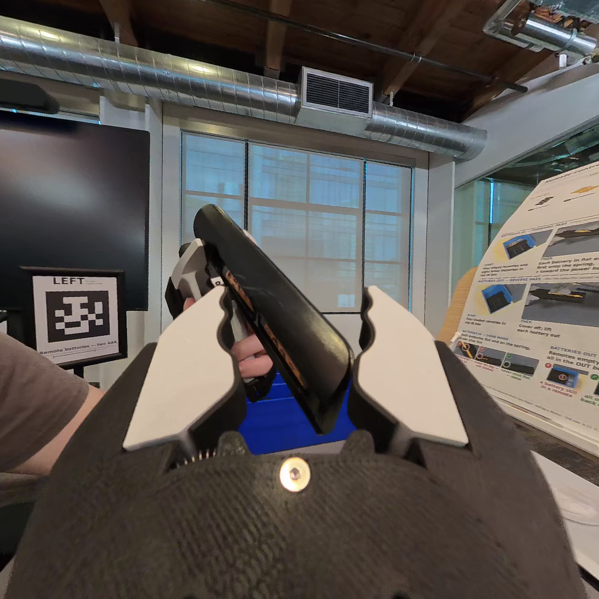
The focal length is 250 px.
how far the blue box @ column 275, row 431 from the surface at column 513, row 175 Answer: 15.8 feet
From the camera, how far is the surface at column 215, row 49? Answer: 8.1 feet
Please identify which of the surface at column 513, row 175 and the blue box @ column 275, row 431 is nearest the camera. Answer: the blue box @ column 275, row 431
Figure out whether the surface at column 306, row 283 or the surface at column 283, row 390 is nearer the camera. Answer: the surface at column 283, row 390
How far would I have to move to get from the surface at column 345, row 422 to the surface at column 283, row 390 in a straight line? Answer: 0.6 feet
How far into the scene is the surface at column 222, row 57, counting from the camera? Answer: 8.2 feet
